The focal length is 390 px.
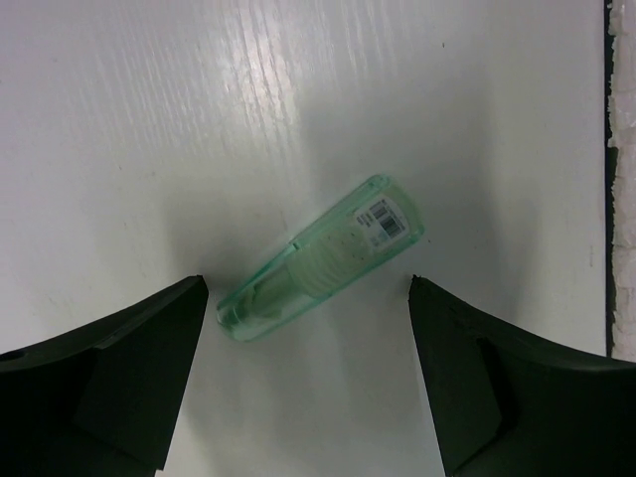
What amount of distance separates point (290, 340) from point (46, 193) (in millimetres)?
107

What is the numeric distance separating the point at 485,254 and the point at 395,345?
1.99 inches

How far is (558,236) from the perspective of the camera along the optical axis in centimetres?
14.4

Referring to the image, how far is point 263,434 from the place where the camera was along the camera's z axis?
0.567ft

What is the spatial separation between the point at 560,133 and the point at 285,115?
0.095 metres

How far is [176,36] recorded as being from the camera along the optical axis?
12.6 cm

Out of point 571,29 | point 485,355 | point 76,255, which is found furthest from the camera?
point 76,255

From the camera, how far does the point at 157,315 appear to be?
0.109 m

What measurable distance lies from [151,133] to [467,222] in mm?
117

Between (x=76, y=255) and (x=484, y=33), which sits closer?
(x=484, y=33)

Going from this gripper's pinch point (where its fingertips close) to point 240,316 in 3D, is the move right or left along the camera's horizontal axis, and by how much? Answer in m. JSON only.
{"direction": "left", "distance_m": 0.025}

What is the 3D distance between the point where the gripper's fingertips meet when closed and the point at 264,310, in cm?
1.8

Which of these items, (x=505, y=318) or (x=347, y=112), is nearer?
(x=347, y=112)

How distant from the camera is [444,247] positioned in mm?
146

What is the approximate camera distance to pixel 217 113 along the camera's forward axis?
13.3 cm

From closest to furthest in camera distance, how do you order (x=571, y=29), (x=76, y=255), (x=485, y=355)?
(x=485, y=355) < (x=571, y=29) < (x=76, y=255)

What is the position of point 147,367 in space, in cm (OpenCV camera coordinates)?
(-4.6, 3.4, 10.3)

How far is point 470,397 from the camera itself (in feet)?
0.296

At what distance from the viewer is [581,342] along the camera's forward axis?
15.7 cm

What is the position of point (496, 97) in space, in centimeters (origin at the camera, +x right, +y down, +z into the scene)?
(5.9, -4.7, 13.0)

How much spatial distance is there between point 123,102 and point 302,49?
0.064 meters

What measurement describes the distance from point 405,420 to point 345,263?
0.081 m

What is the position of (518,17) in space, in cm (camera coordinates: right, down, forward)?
(6.3, -7.1, 12.3)

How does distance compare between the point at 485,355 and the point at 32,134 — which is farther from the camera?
the point at 32,134

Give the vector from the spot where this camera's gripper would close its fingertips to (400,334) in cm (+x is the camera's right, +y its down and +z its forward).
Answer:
(3.9, 2.0, 0.8)

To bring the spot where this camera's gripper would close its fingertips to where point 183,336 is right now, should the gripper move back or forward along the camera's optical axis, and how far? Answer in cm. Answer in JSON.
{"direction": "back", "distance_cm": 2.0}

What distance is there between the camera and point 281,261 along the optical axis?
0.476 ft
